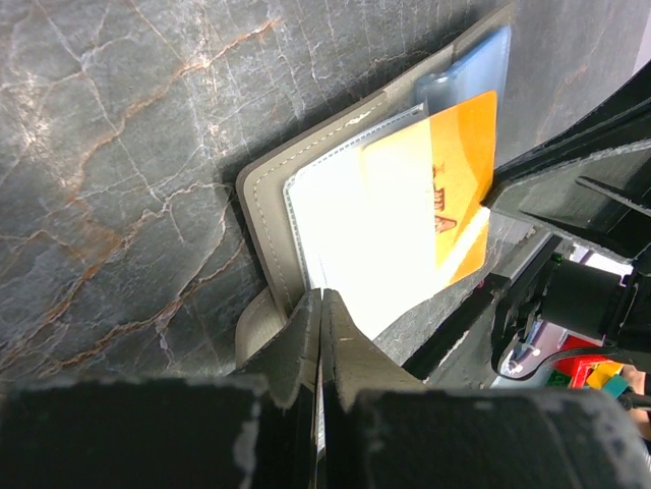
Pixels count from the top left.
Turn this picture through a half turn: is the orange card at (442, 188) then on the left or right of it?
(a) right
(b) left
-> b
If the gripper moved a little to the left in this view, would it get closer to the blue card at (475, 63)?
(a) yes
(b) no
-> b
